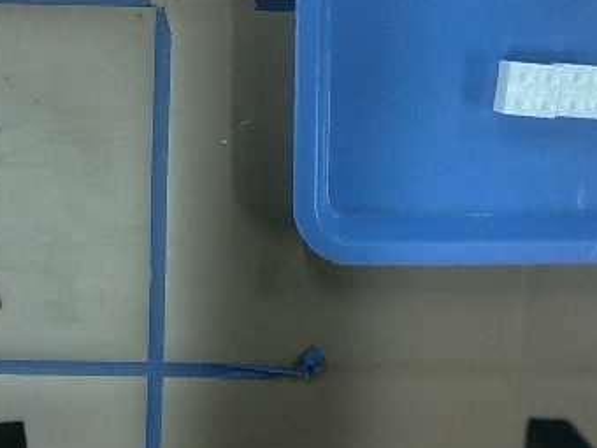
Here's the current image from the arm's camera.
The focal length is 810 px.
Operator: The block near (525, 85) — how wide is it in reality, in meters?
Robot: My estimate is 0.036m.
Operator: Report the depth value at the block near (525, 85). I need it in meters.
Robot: Roughly 0.492m.
